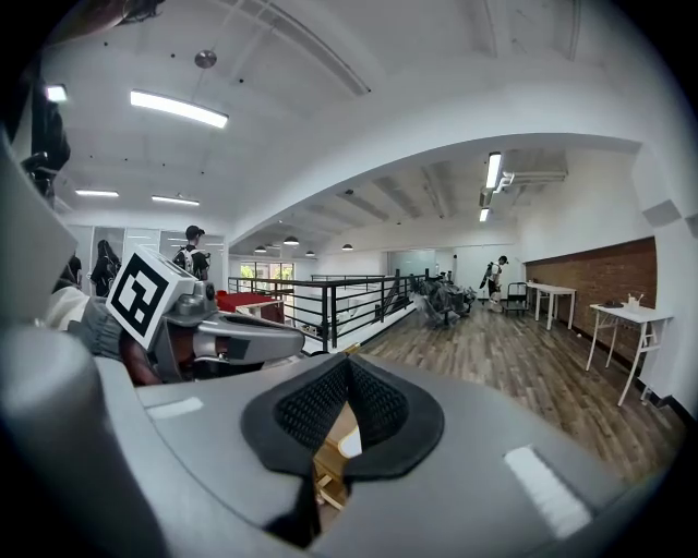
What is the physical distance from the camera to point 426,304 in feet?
9.541

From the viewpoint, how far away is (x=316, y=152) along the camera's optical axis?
204.5 centimetres

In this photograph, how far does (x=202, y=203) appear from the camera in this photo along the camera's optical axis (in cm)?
380.6

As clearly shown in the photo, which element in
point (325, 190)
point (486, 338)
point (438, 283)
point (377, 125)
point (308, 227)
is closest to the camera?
point (377, 125)

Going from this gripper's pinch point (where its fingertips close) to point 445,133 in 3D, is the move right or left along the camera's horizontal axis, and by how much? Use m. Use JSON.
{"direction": "right", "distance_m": 0.818}

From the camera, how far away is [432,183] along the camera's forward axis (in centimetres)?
362.3

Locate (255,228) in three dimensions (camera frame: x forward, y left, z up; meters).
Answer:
(3.416, 2.141, 1.007)

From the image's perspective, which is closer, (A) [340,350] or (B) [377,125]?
(B) [377,125]

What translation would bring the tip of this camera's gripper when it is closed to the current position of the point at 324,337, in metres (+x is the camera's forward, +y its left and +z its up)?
(1.869, 0.302, -0.771)

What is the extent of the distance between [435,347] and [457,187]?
4.058m

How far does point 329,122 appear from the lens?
187.2 centimetres

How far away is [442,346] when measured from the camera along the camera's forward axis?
2.164m

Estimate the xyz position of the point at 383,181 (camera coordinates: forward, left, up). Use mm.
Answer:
(3935, -900, 2375)

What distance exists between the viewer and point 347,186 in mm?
1824

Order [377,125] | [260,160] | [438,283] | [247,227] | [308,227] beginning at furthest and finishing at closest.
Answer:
[308,227], [438,283], [247,227], [260,160], [377,125]

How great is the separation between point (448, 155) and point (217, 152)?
4240 mm

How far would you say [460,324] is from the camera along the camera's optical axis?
300.5 centimetres

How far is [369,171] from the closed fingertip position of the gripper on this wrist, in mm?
1779

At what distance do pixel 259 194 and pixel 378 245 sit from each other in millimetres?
4454

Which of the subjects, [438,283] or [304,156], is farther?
[438,283]

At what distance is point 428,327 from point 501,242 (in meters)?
4.276

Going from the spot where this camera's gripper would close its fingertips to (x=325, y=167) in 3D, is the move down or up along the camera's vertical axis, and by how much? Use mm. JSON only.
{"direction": "up", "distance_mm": 1414}

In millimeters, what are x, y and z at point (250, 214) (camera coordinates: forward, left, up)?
(3558, 2420, 1424)

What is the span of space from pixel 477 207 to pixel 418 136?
5.197 m

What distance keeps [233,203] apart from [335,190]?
4.738 meters

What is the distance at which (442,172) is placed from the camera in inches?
124.28

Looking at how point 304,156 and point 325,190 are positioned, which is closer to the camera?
point 325,190
